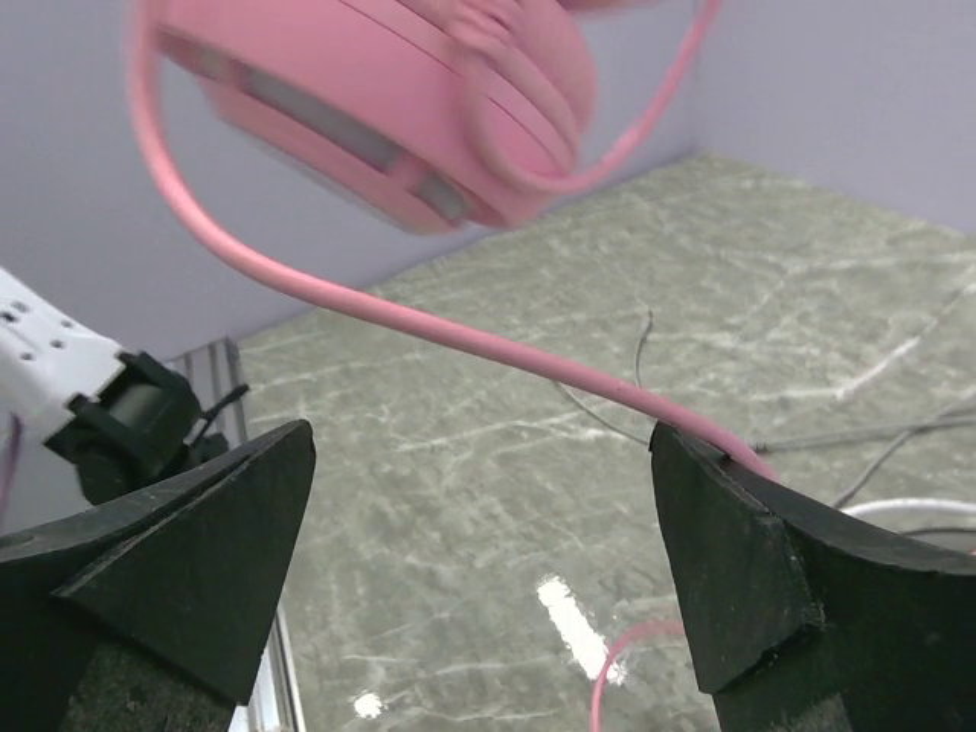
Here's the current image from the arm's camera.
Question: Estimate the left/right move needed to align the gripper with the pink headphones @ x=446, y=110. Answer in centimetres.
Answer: Left by 0.4 centimeters

